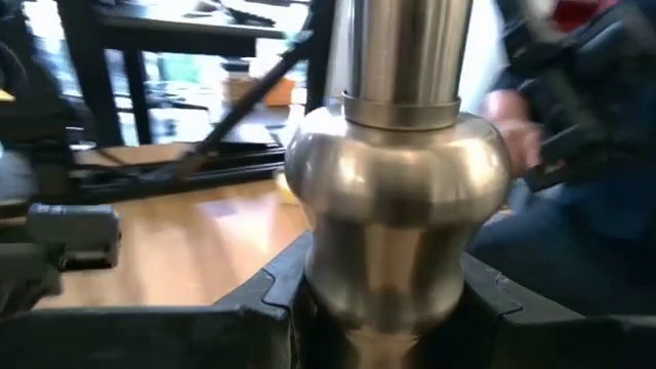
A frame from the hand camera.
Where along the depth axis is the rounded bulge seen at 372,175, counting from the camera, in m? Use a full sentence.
The z-distance from the camera to the rounded bulge seen at 372,175 is 0.055 meters.
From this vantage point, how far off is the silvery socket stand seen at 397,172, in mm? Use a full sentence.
The estimated depth of the silvery socket stand seen at 397,172 from the camera is 54 millimeters.
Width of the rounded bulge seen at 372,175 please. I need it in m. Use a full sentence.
The real width of the rounded bulge seen at 372,175 is roughly 0.016 meters.
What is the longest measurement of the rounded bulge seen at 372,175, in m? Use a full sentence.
Lengthwise, the rounded bulge seen at 372,175 comes in at around 0.042 meters.
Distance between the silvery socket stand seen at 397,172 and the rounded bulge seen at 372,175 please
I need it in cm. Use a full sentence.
The silvery socket stand seen at 397,172 and the rounded bulge seen at 372,175 sit about 0.4 centimeters from each other.
